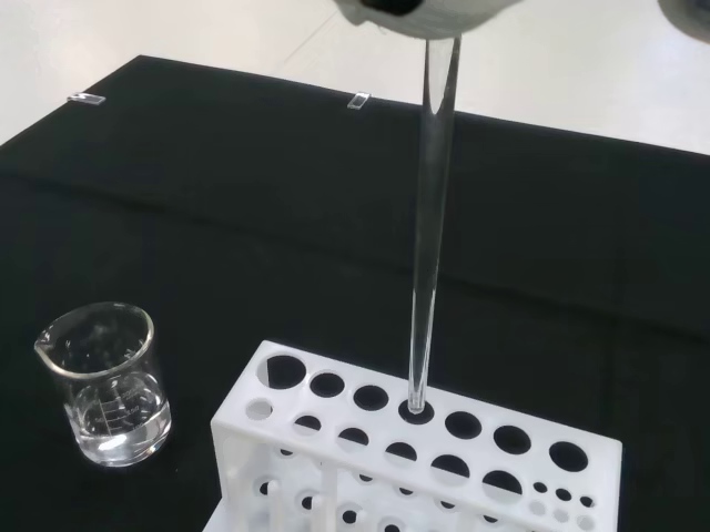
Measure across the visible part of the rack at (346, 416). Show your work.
Real size: about 22.9 cm
Opposite edges: (213, 436), (604, 436)
Apparent size = 604 - 213 = 391 px
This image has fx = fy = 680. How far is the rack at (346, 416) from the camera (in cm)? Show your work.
Distance from the camera = focal length * real size / apparent size = 680 * 22.9 / 391 = 39.8 cm
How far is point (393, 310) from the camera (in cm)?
60.3
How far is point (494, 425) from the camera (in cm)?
40.1
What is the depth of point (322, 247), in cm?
67.1
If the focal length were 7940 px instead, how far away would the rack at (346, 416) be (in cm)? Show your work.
Distance from the camera = focal length * real size / apparent size = 7940 * 22.9 / 391 = 465.0 cm
